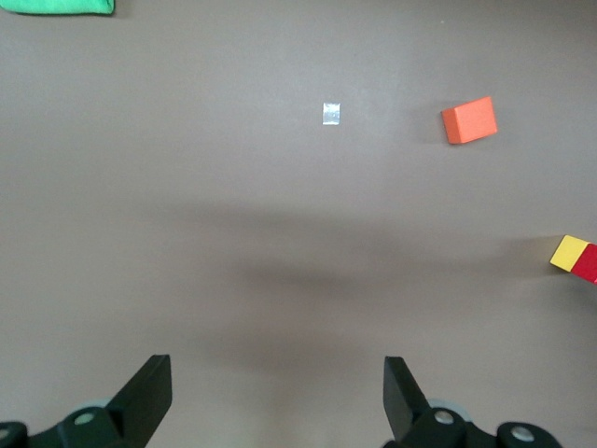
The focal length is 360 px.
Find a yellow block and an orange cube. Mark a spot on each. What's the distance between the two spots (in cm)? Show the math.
Yellow block: pixel (571, 247), depth ≈ 54.3 cm
Orange cube: pixel (469, 121), depth ≈ 48.4 cm
Gap across the image ≈ 25.1 cm
Depth gap = 54.3 - 48.4 = 5.9 cm
Straight-line distance = √(gap across the image² + depth gap²) = √(25.1² + 5.9²) = 25.8 cm
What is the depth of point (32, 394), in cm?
65.4
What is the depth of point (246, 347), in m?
0.621
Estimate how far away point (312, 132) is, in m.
0.539
